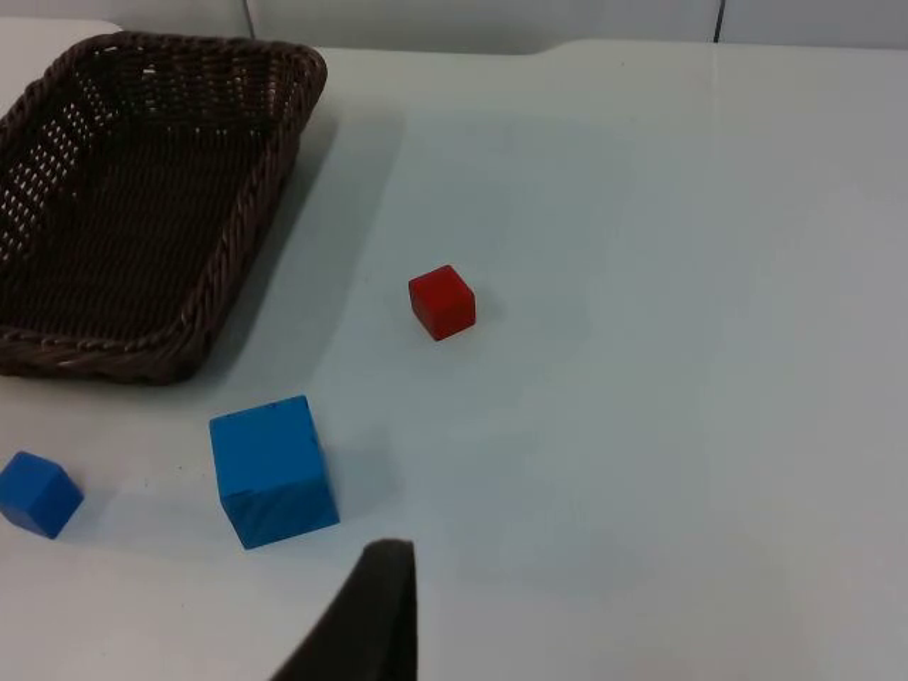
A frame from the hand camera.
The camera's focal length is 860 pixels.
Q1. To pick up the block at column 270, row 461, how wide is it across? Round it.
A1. Best guess: 0.05 m.

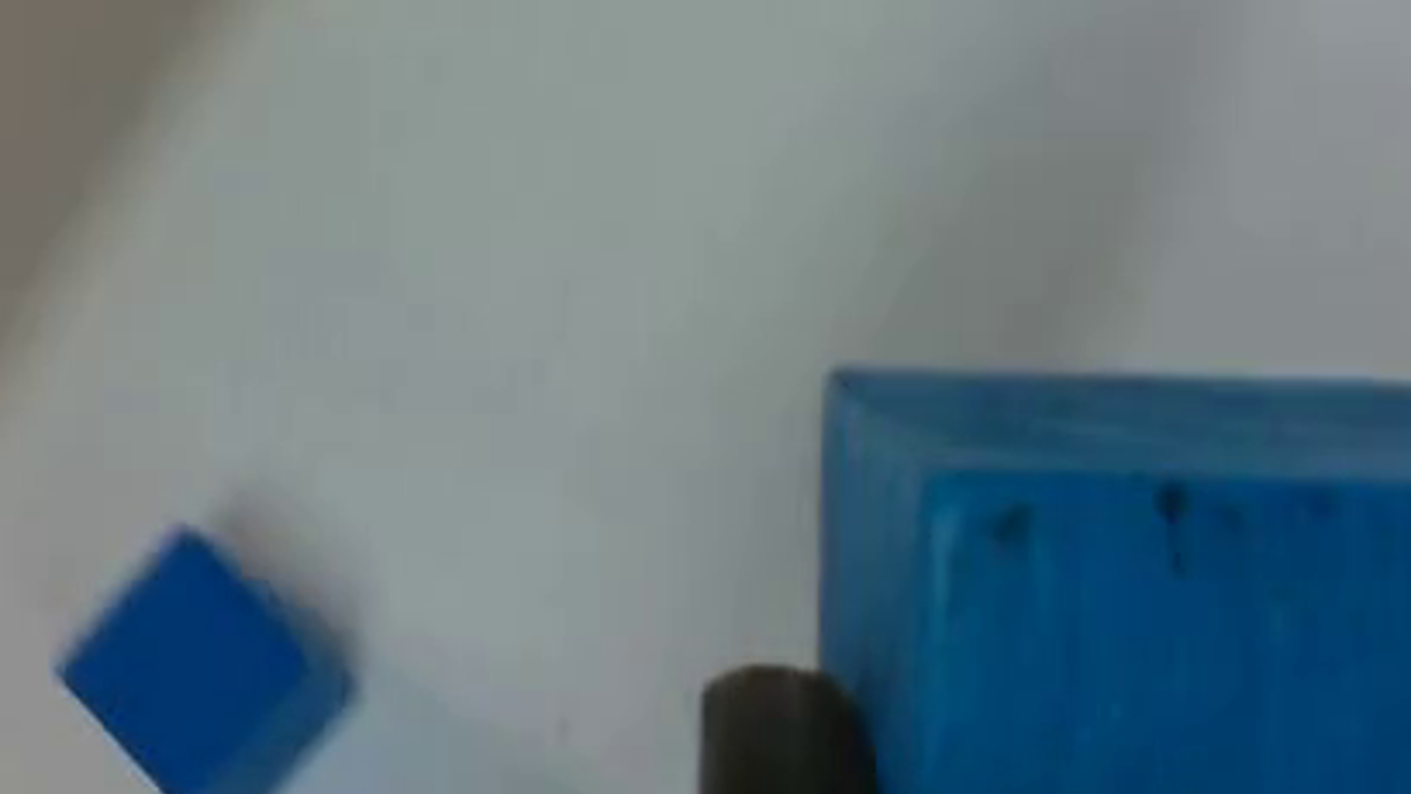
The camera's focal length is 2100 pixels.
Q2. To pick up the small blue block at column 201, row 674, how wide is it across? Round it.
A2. Best guess: 0.04 m.

